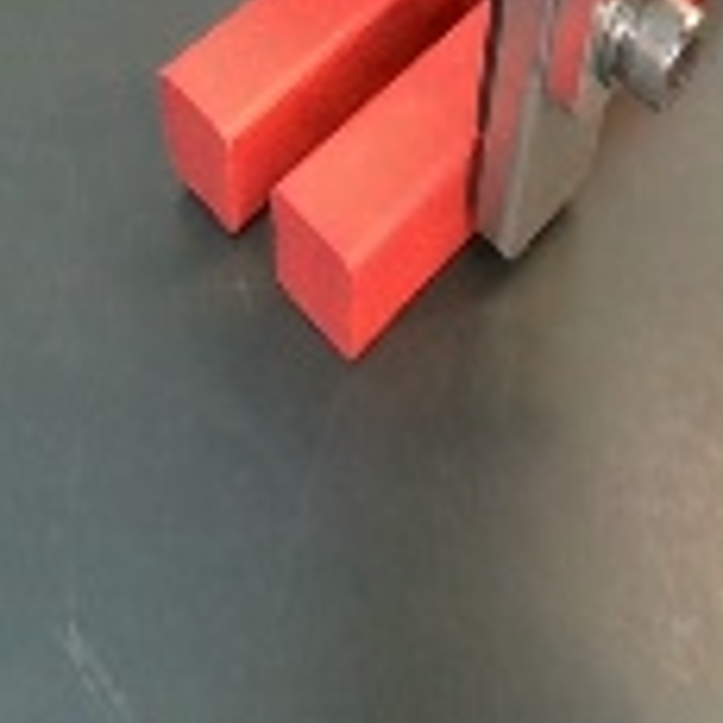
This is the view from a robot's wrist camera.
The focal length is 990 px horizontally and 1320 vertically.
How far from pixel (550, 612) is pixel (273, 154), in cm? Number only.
6.0
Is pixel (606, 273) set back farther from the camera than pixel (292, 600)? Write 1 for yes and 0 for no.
1
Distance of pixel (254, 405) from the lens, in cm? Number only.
13.1
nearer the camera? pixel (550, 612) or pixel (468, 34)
pixel (550, 612)
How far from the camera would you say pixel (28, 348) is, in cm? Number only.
13.5
